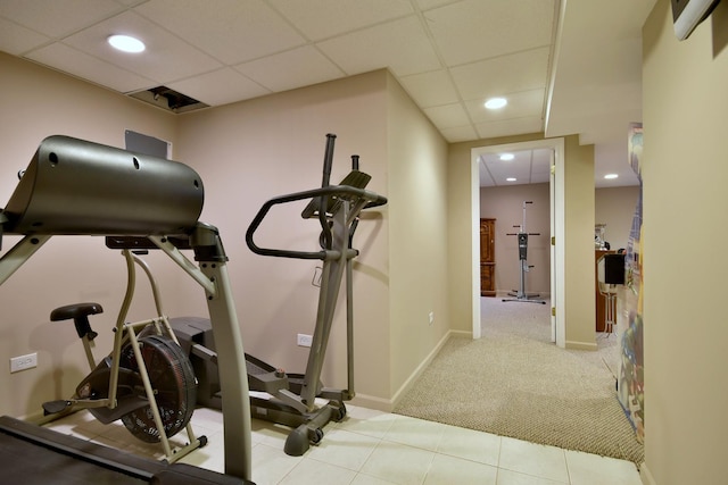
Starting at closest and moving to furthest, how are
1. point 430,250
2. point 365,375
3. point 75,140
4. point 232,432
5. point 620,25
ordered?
point 75,140, point 232,432, point 620,25, point 365,375, point 430,250

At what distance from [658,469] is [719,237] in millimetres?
1139

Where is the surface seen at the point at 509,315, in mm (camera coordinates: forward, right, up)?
(5660, 2355, -1182)

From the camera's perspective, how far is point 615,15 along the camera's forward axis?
5.40ft

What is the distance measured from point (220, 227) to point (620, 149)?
176 inches

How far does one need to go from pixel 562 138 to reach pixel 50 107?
4.57 metres

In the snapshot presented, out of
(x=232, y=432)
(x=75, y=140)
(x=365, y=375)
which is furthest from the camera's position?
(x=365, y=375)

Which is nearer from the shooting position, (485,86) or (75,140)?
(75,140)

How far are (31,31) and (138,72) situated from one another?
0.57 m

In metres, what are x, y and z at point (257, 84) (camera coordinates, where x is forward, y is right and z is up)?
(2.73, -0.83, 1.24)

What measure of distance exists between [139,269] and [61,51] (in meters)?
1.64

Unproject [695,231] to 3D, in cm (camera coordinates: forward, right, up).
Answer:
(120, 114, 4)

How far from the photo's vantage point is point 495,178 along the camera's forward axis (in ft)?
22.8

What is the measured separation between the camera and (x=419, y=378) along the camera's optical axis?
3.05 meters

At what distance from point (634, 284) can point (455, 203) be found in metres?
2.34

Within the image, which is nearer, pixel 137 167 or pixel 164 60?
pixel 137 167

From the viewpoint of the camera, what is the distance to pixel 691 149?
1233 millimetres

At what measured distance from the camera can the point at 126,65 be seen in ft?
7.94

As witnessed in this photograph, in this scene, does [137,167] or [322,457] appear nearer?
[137,167]

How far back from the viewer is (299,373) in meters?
2.73

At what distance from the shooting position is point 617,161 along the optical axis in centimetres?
495

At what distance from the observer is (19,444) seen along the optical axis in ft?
4.59

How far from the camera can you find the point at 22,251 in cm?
77
